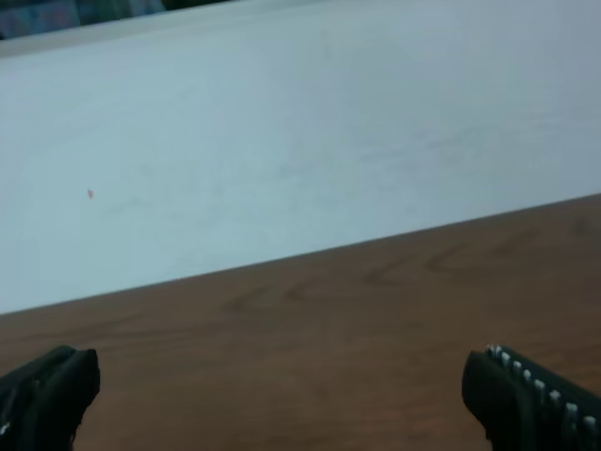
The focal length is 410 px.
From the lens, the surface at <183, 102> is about 53.6 cm away.
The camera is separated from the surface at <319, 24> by 52.6 cm.
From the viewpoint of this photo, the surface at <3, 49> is 49.7 cm away.
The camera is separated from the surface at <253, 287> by 59.9 cm.
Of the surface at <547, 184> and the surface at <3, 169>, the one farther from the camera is the surface at <547, 184>.
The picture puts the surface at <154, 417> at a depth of 41.5 cm.
